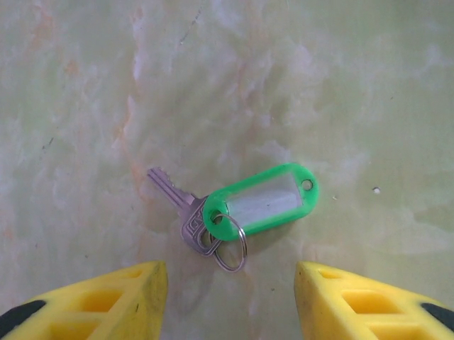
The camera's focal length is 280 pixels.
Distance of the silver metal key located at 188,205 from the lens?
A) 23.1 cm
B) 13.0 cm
B
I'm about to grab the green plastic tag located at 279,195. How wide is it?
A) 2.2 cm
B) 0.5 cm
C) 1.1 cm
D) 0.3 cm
A
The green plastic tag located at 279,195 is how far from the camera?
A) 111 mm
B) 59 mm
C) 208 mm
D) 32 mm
A
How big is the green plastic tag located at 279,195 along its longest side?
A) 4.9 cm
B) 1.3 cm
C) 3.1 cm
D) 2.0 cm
A
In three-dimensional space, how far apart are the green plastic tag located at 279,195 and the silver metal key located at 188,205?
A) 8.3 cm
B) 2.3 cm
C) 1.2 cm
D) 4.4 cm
D
